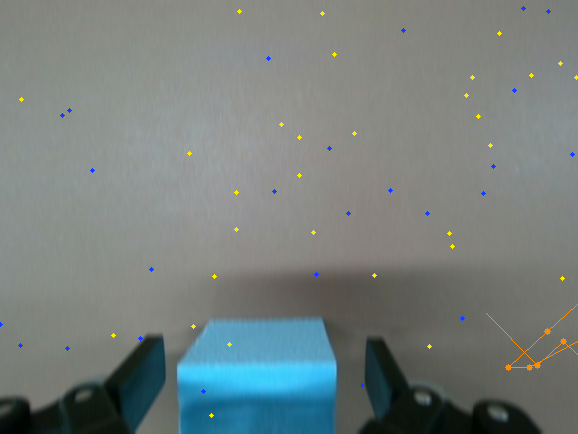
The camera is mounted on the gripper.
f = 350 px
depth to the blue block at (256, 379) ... 12.0 centimeters.
